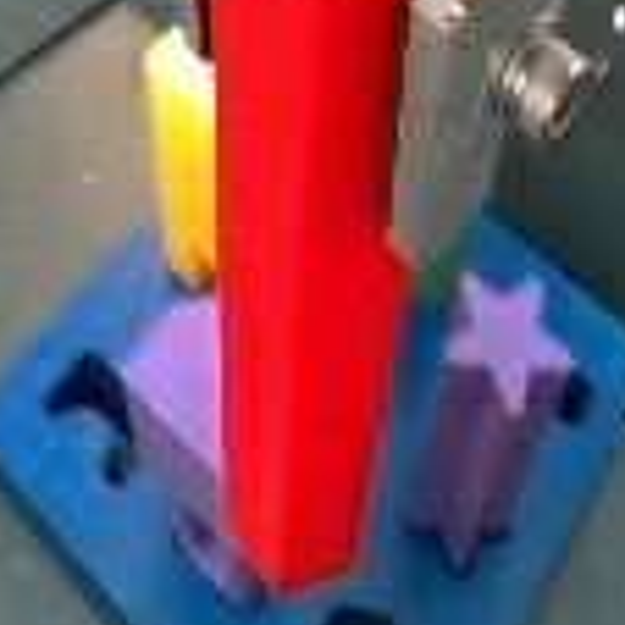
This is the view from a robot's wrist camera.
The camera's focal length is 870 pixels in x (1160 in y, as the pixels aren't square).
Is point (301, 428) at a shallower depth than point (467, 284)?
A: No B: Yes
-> B
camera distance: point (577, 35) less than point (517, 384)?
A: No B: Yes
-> A
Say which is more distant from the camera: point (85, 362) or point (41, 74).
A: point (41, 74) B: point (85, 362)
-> A
